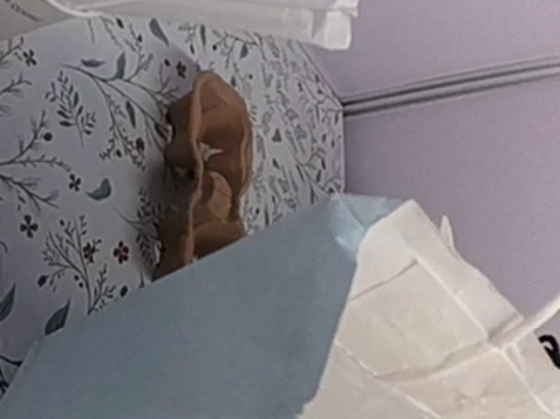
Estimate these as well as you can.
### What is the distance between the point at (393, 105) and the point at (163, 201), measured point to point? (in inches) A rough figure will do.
About 26in

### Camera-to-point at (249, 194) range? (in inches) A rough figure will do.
About 25in

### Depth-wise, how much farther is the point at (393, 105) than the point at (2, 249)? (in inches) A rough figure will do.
About 29in

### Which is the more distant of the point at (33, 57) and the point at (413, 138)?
The point at (413, 138)

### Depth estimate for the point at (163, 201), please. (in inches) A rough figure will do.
About 19in

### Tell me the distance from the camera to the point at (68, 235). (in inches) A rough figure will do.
About 14in

